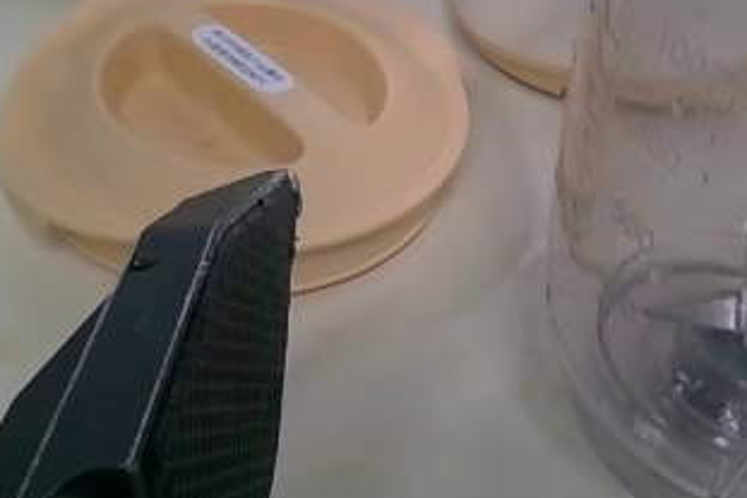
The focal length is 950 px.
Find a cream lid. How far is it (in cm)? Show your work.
Position in the image: (347, 152)
Endpoints: (7, 94), (456, 160)
Size in pixels = √((456 - 7)² + (160 - 94)²) = 454 px
Real size ≈ 12.6 cm
Distance from the camera = focal length · real size / size in pixels = 950 · 12.6 / 454 = 26.4 cm
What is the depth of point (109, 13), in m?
0.292
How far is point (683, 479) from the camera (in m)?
0.200
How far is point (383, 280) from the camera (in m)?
0.252
